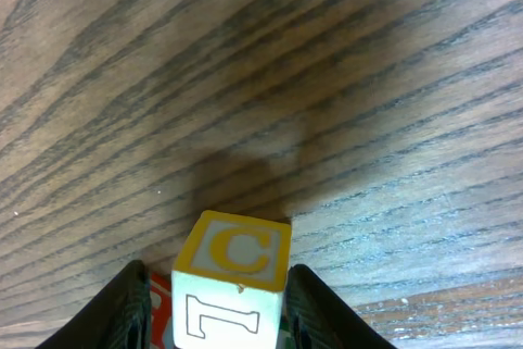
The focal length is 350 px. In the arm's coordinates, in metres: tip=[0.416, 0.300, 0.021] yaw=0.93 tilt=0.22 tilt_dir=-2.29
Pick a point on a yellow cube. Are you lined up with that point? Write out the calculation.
Yellow cube: pixel (231, 263)
Spot straight below the gripper: (226, 281)
Gap right in the image ≈ 0.001 m
Gap up in the image ≈ 0.006 m
Image right, in the arm's axes = (cos(yaw), sin(yaw)) = (cos(0.93), sin(0.93)) = (0.598, 0.802)
Image up, in the arm's axes = (-sin(yaw), cos(yaw)) = (-0.802, 0.598)
Move = gap right * image right + gap up * image up = 0.001 * (0.598, 0.802) + 0.006 * (-0.802, 0.598) = (-0.004, 0.004) m
Goal = tip + move = (0.416, 0.300) + (-0.004, 0.004) = (0.412, 0.304) m
Distance to move = sqrt((-0.004)^2 + 0.004^2) = 0.006 m
Lined up (within 0.02 m)? 0.006 < 0.02, so yes
